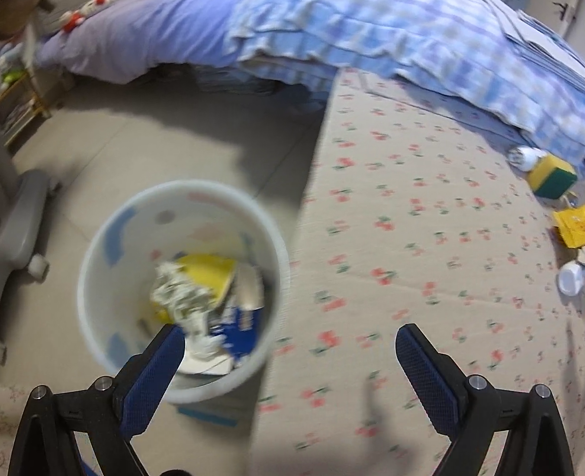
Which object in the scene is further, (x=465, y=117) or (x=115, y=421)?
(x=465, y=117)

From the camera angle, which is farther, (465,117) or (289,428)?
(465,117)

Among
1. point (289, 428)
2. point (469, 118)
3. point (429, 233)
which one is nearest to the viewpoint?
point (289, 428)

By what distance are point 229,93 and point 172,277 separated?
77.1cm

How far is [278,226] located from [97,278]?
41.8 cm

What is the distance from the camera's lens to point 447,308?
7.22 inches

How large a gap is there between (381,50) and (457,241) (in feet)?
0.918

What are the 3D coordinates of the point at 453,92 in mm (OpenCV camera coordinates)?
(224, -209, 282)

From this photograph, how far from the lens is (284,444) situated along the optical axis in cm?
13.5

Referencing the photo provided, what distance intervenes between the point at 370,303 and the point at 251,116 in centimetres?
73.5

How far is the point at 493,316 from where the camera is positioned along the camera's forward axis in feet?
0.591

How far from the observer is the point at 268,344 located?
175 mm

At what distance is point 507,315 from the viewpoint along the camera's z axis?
18.1 cm

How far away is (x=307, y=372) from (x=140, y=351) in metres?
0.190

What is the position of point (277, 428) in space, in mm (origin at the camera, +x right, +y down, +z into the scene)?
(-10, 123, 140)

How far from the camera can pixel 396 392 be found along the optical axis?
6.03 inches

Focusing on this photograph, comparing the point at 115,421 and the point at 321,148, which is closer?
the point at 115,421

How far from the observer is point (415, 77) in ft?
0.964

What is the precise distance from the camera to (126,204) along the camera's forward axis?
0.216 metres

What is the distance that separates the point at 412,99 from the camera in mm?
306

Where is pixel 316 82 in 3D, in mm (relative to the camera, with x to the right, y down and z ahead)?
(48, -308, 462)

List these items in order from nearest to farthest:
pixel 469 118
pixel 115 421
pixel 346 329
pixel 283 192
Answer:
pixel 115 421 → pixel 346 329 → pixel 469 118 → pixel 283 192

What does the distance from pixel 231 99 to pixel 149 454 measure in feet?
3.315
